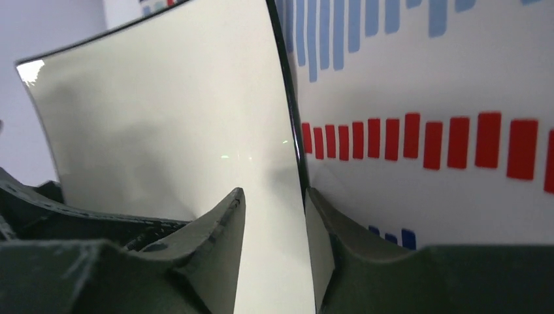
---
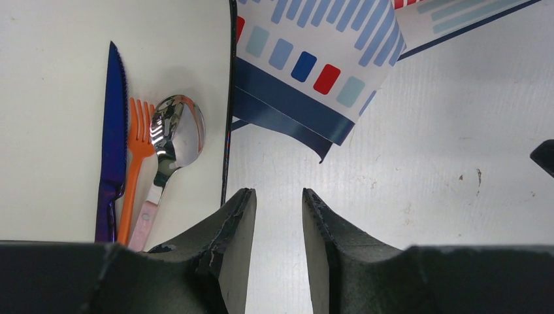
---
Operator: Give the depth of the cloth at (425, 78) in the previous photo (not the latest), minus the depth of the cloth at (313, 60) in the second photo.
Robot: -98 mm
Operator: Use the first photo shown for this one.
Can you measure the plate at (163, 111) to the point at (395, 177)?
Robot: 159 mm
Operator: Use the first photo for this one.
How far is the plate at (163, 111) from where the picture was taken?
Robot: 199 mm
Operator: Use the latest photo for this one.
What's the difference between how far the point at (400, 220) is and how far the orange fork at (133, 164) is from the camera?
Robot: 43 mm
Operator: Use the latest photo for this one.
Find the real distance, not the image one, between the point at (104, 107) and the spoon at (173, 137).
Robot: 62 mm
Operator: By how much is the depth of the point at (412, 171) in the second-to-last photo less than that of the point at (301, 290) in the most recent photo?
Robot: 177 mm
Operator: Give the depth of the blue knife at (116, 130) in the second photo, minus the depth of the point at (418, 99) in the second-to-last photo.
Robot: 115 mm
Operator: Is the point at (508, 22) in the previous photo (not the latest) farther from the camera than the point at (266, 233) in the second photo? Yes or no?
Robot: no
